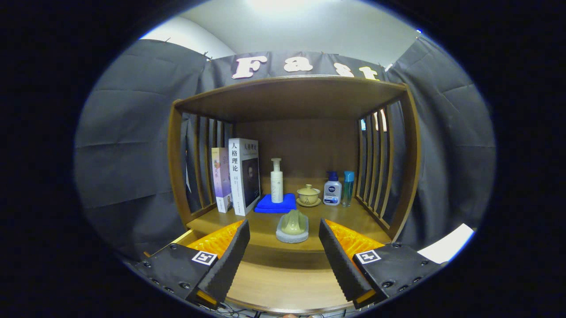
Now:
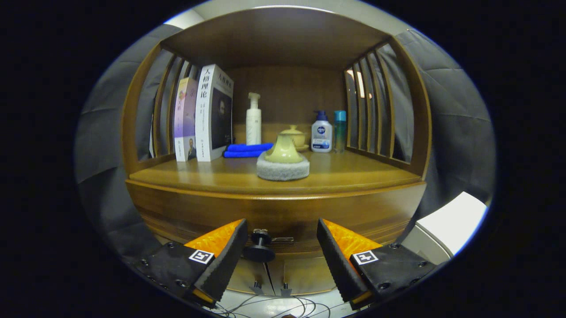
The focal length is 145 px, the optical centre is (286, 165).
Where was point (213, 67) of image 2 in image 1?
[238, 141]
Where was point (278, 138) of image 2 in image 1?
[290, 214]
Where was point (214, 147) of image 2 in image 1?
[247, 205]
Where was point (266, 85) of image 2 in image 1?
[287, 139]
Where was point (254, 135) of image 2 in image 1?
[277, 193]
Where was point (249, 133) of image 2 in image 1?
[273, 191]
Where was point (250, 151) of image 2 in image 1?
[274, 208]
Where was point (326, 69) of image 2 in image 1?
[341, 118]
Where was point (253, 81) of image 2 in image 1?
[275, 136]
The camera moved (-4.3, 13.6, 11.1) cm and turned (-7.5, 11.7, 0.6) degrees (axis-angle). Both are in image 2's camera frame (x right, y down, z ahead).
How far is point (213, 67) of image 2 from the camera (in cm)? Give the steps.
In image 1: (238, 141)
Lens distortion: too large to triangulate
Estimated depth ≈ 22.3 cm
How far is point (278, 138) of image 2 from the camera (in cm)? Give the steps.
In image 1: (290, 214)
Lens distortion: too large to triangulate
Estimated depth ≈ 20.1 cm
